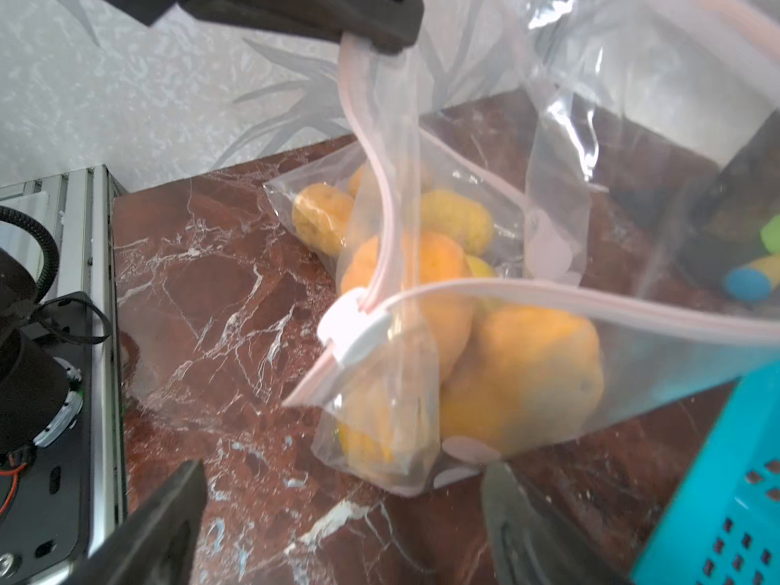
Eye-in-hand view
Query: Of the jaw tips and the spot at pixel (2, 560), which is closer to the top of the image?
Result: The jaw tips are closer to the top edge than the spot at pixel (2, 560).
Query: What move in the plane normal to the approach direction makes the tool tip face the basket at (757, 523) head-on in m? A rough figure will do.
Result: Move 0.24 metres right and 0.12 metres down.
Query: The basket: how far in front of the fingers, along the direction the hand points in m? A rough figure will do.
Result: The basket: 0.06 metres.
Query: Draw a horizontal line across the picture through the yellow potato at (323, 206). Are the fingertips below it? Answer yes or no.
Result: Yes.
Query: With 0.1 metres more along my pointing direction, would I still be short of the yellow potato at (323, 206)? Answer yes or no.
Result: yes
